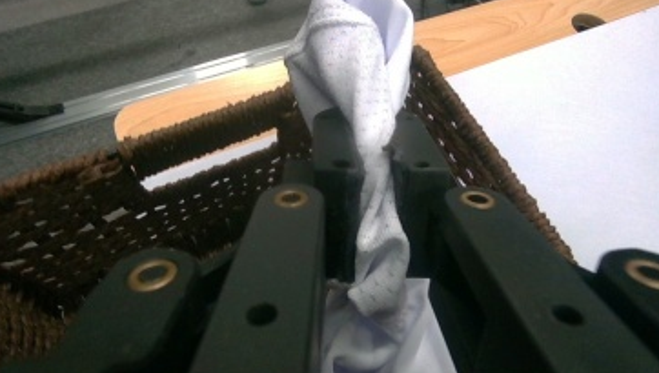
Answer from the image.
Q: Checking: how far is the white garment at <361, 79> from my camera right now? Answer in centimetres.
A: 10.1cm.
Q: how about the point at <150, 191>, is it farther than 50cm from the camera
A: Nope.
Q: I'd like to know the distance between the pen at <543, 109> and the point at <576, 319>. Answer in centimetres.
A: Not in this picture.
